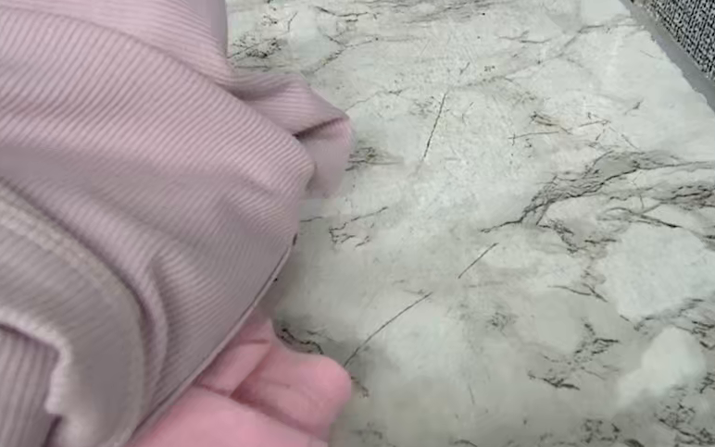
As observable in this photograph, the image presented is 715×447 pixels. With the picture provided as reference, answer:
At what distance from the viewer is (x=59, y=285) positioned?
0.128m

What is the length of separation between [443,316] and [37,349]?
13.5 centimetres

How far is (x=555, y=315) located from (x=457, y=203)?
6.4cm

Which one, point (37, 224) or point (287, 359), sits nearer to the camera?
point (37, 224)

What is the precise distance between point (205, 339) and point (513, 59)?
240 millimetres

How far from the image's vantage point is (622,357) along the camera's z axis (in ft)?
0.679

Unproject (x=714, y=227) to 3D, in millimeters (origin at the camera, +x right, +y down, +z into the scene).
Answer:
(149, 1, 243)

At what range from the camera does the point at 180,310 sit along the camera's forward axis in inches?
5.96

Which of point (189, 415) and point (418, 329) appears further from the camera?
point (418, 329)

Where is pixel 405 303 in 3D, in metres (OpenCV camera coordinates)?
(0.019, 0.027, 0.228)

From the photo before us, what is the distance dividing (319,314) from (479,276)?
0.061 meters

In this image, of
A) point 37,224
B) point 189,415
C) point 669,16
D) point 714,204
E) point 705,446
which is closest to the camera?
point 37,224

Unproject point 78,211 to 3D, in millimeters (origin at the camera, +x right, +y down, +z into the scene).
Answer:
(-61, -3, 146)

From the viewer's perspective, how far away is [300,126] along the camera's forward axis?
0.208 meters

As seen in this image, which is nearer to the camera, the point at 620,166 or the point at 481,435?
the point at 481,435

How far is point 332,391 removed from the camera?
0.595 ft

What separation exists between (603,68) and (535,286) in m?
0.152

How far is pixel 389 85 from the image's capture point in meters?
0.318

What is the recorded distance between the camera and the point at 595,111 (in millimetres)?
298

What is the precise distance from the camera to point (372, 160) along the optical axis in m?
0.281

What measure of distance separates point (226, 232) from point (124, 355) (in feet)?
0.135

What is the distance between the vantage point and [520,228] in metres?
0.249

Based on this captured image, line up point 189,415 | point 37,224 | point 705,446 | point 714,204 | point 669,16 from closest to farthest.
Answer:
point 37,224
point 189,415
point 705,446
point 714,204
point 669,16
